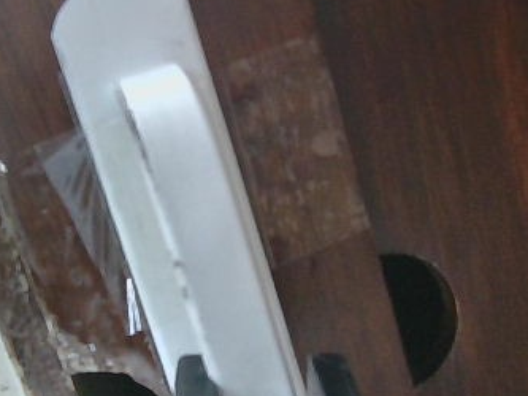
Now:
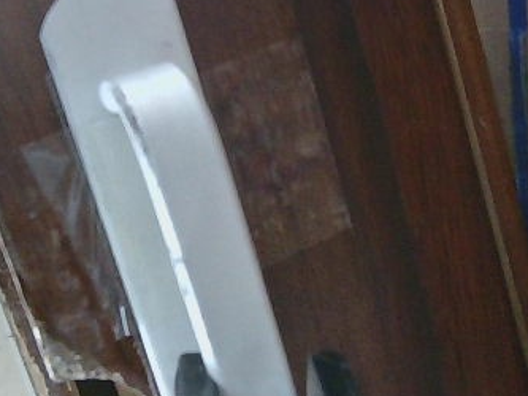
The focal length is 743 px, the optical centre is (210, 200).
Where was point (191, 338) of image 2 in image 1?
moved
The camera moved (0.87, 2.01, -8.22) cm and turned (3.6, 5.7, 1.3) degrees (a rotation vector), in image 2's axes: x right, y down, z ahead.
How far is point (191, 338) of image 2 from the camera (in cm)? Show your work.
In image 1: it moved, so can't triangulate
Depth by eye: about 16.1 cm
